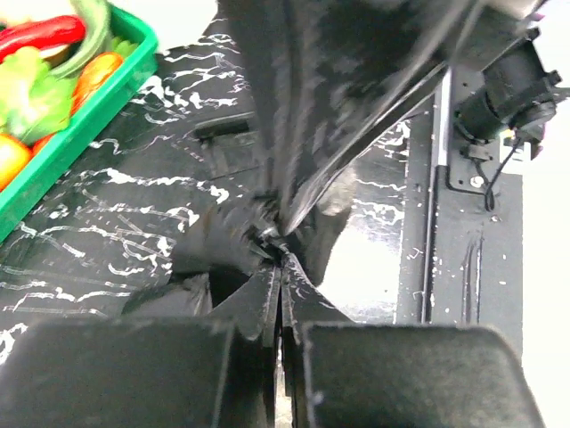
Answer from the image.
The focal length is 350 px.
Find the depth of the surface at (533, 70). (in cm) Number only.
33.3
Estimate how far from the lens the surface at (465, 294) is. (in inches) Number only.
16.9
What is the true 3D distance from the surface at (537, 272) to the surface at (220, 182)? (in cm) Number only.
42.2
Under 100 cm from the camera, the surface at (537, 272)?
yes
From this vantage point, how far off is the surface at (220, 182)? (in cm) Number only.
43.1
